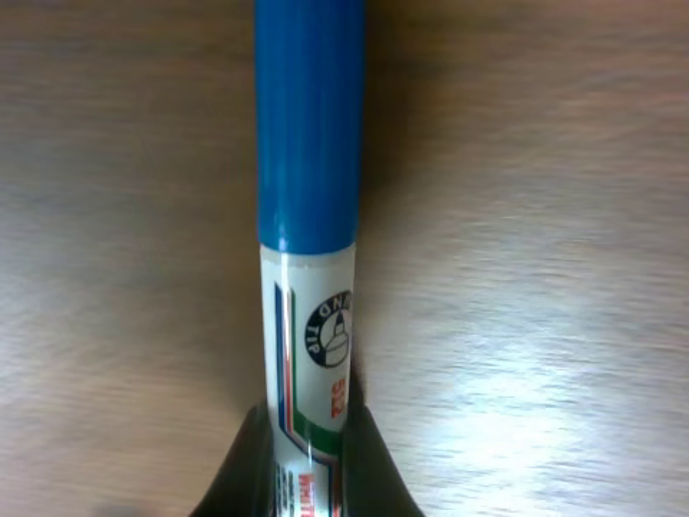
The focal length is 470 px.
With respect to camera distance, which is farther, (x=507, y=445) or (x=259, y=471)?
(x=507, y=445)

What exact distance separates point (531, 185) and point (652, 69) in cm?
2.3

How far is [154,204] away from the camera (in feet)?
0.273

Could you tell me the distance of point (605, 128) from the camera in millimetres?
74

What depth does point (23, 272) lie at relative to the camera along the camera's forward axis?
0.298 ft

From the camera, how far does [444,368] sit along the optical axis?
94 millimetres

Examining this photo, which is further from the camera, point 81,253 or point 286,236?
point 81,253

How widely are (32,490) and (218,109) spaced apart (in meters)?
0.116

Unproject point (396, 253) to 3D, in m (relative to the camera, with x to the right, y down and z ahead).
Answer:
(0.009, -0.001, 0.085)

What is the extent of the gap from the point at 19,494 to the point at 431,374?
0.381 feet

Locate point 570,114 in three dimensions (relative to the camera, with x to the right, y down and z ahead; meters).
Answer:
(0.035, -0.022, 0.074)

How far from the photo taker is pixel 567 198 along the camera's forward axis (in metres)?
0.079

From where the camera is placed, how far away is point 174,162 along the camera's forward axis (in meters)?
0.080

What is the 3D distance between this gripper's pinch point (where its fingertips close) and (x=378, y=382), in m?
0.017

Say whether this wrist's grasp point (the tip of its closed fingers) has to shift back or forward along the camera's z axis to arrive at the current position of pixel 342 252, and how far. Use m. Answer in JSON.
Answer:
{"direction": "back", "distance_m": 0.028}

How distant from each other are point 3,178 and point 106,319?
33 mm

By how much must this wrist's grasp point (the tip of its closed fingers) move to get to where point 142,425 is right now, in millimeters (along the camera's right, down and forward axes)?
(-40, 5, 11)

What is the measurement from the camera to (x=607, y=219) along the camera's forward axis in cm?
8.0

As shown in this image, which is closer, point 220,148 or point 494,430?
point 220,148

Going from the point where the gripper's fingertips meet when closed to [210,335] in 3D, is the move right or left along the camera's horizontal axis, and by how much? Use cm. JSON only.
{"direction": "left", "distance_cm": 2.1}

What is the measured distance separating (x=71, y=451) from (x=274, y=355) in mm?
77

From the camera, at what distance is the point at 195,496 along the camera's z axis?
115mm

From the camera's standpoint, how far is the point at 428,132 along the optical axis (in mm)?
76

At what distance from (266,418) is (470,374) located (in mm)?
41

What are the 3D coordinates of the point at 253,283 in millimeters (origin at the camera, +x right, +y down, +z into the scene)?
(-18, 5, 89)
